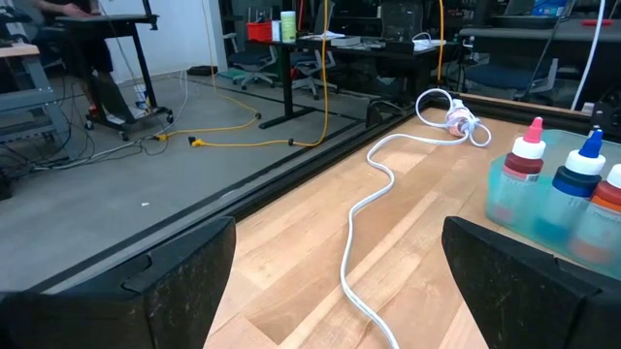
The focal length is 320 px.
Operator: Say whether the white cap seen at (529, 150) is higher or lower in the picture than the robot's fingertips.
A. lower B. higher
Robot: B.
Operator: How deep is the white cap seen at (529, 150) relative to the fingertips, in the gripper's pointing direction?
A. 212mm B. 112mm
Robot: A.
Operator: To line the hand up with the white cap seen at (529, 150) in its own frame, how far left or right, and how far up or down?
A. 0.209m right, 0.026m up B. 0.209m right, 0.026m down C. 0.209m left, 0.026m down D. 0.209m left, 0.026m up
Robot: B.
